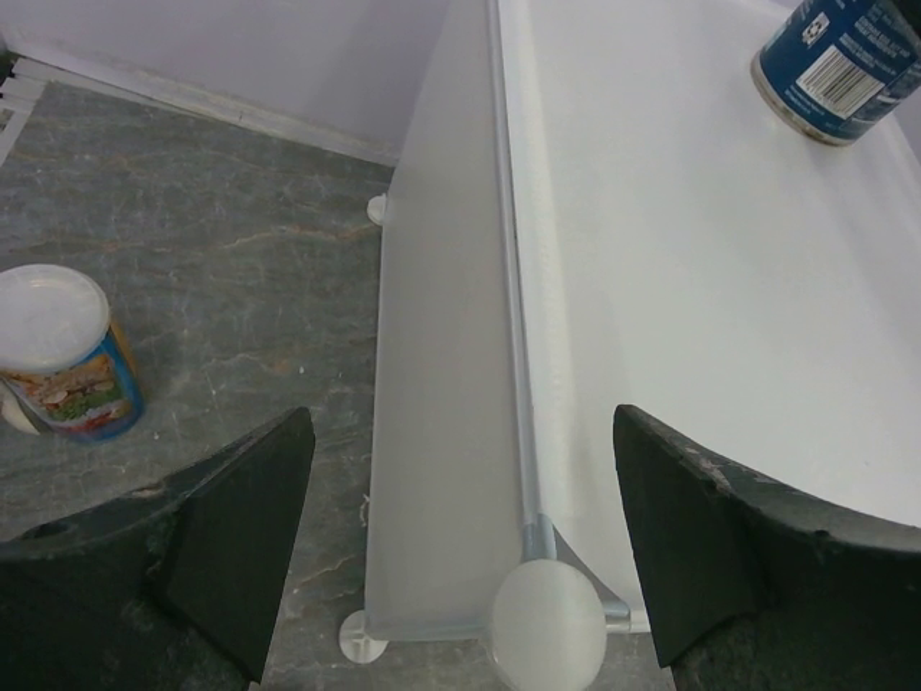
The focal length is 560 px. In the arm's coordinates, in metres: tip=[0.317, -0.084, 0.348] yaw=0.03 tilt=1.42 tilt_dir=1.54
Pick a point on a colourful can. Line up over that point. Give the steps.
Colourful can: at (64, 354)
Spot straight below the gripper: (322, 582)
Gap right in the image ≈ -0.166 m
Gap up in the image ≈ 0.093 m
Image right, in the arm's axes = (cos(yaw), sin(yaw)) = (cos(0.03), sin(0.03)) = (1.000, 0.030)
Image up, in the arm's axes = (-sin(yaw), cos(yaw)) = (-0.030, 1.000)
Move = gap right × image right + gap up × image up = -0.166 × (1.000, 0.030) + 0.093 × (-0.030, 1.000) = (-0.169, 0.088) m
Goal = tip + move = (0.317, -0.084) + (-0.169, 0.088) = (0.148, 0.004) m
Length of the move = √((-0.169)² + 0.088²) = 0.191 m
Lined up before moving (within 0.02 m)? 0.191 ≥ 0.02, so no
